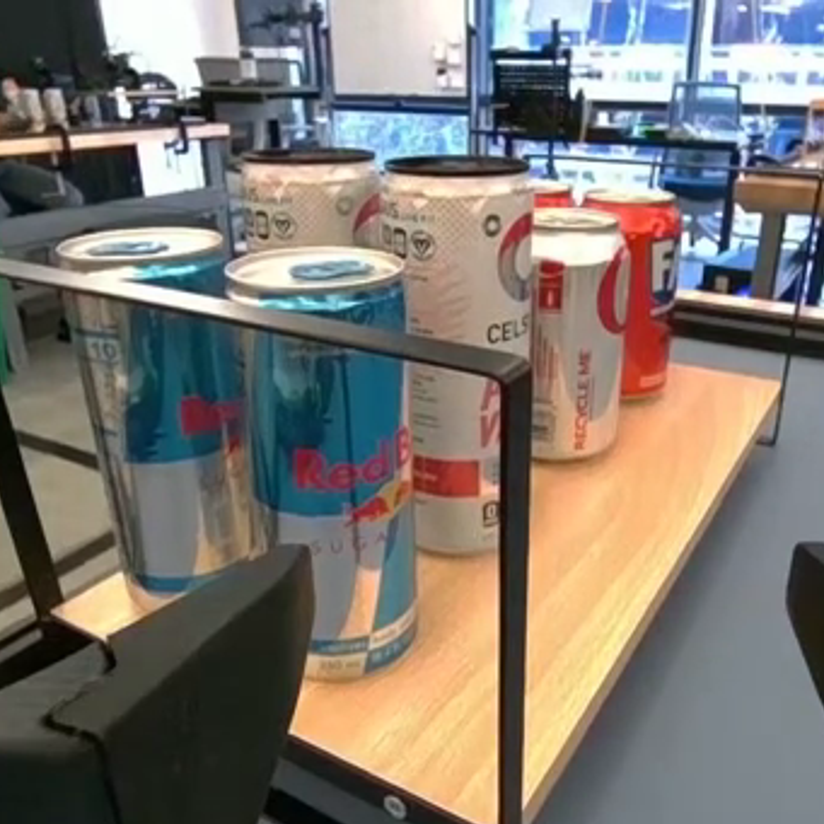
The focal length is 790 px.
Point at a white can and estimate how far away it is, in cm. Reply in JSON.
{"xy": [312, 189], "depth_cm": 29.7}
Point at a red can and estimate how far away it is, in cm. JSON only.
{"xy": [646, 209], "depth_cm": 43.6}
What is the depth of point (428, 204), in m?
0.27
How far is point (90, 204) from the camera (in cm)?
359.6
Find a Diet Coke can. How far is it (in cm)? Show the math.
Pixel: (576, 250)
Edges: (579, 209), (579, 457)
Size in pixels = 457 - 209 = 248 px
Actual size: about 12.6 cm
Depth = focal length * actual size / size in pixels = 790 * 12.6 / 248 = 40.1 cm
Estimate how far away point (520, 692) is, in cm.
18.9
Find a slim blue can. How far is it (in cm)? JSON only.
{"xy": [163, 373], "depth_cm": 24.9}
